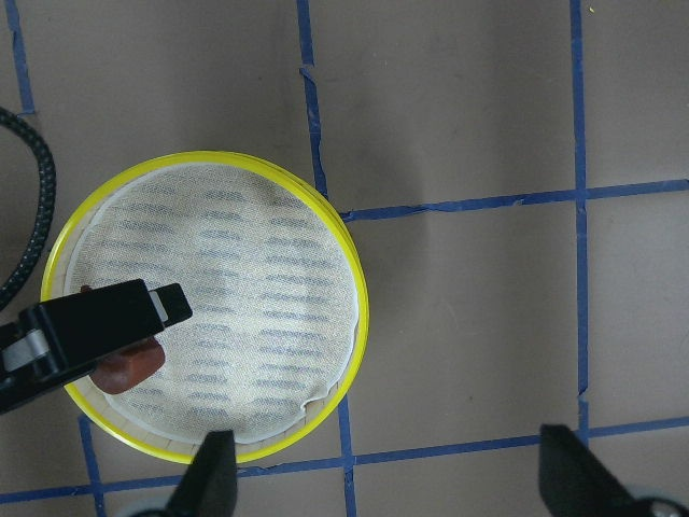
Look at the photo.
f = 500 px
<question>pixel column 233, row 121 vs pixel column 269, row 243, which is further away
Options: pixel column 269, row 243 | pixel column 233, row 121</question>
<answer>pixel column 233, row 121</answer>
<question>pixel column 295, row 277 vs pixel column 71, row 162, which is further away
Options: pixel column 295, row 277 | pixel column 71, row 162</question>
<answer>pixel column 71, row 162</answer>
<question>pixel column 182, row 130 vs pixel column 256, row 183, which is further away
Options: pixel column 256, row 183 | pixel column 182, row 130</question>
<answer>pixel column 182, row 130</answer>
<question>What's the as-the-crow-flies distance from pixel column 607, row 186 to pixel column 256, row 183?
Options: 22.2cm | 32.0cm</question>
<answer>32.0cm</answer>
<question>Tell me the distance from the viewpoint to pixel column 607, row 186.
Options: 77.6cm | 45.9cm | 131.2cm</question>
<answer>45.9cm</answer>
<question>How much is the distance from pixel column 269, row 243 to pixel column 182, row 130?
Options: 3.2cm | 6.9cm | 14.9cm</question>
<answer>14.9cm</answer>
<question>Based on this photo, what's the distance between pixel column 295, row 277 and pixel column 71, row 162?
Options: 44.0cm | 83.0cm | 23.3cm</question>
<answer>23.3cm</answer>
